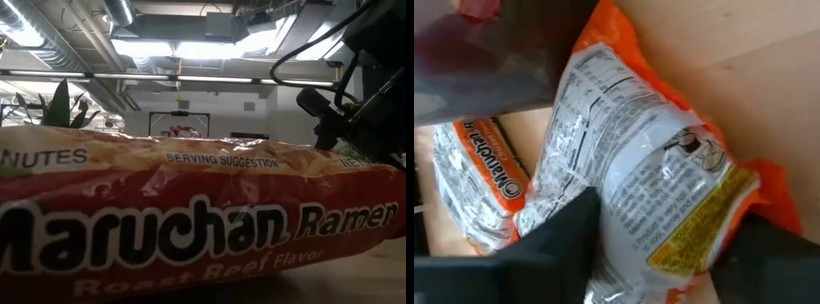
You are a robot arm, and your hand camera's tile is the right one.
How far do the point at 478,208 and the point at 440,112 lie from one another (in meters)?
0.150

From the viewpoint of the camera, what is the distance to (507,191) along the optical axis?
20.1 centimetres

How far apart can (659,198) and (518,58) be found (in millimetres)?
84

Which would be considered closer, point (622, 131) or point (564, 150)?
point (622, 131)

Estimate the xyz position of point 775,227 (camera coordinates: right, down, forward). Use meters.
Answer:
(0.040, 0.019, 0.068)

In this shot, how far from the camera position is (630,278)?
0.273ft

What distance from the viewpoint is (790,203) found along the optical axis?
81 mm

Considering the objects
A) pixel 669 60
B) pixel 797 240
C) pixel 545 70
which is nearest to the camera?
pixel 797 240

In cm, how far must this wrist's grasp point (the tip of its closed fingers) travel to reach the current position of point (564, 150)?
3.8

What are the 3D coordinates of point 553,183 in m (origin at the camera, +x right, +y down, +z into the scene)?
(-0.027, 0.013, 0.117)

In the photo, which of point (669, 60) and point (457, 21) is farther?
point (669, 60)

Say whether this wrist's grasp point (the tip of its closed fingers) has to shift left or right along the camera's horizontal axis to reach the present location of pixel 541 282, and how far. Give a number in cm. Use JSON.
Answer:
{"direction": "left", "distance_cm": 2.5}

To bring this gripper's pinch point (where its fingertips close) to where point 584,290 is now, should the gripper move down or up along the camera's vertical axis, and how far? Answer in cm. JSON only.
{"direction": "down", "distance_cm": 2.2}

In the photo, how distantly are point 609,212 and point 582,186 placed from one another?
0.77 inches

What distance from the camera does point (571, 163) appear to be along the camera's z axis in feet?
0.349

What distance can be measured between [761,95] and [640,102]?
0.038 metres

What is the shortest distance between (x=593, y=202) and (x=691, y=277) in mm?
37

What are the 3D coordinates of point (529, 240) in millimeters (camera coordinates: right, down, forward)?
(-20, 20, 64)

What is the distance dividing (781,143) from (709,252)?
4.0 cm

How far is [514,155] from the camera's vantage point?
212 millimetres

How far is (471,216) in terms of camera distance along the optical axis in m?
0.234

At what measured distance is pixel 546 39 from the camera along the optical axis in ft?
0.393

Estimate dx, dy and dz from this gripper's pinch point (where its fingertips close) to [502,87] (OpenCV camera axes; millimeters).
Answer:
(-61, -46, 10)

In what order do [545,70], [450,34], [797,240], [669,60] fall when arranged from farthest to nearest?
1. [545,70]
2. [669,60]
3. [450,34]
4. [797,240]

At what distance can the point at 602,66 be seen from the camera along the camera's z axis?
0.104m

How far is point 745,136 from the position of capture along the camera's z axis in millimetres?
90

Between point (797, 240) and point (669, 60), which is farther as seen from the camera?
point (669, 60)
